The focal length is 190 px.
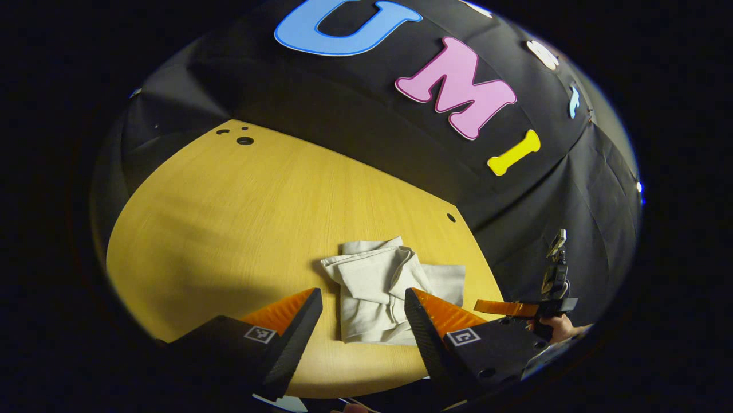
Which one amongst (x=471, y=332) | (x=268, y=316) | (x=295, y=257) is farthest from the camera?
(x=295, y=257)

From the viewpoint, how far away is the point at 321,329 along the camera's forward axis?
21.7 cm

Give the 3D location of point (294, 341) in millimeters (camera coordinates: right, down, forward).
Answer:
(-37, 78, 66)

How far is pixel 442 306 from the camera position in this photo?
0.100m

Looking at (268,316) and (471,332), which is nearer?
(471,332)

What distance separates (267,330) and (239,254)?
0.241m

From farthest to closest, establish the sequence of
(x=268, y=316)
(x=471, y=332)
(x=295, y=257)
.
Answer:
(x=295, y=257) → (x=268, y=316) → (x=471, y=332)

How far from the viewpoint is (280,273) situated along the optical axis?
0.844ft

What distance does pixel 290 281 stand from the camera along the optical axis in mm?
255

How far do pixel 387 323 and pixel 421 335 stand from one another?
20.1 cm

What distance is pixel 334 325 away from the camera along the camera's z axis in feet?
0.760

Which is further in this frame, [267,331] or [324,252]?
[324,252]

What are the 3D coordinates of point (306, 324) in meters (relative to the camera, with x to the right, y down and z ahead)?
(-0.037, 0.082, 0.090)

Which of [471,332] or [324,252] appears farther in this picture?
[324,252]

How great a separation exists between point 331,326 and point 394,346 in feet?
0.403

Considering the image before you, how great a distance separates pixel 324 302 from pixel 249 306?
0.400ft

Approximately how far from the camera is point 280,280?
247mm

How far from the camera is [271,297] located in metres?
0.223

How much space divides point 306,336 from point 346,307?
189 mm

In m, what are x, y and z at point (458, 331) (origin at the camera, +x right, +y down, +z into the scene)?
(0.045, 0.067, 0.061)

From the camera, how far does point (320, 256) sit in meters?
0.325

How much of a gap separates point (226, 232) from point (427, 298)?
0.327 m

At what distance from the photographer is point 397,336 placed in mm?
233
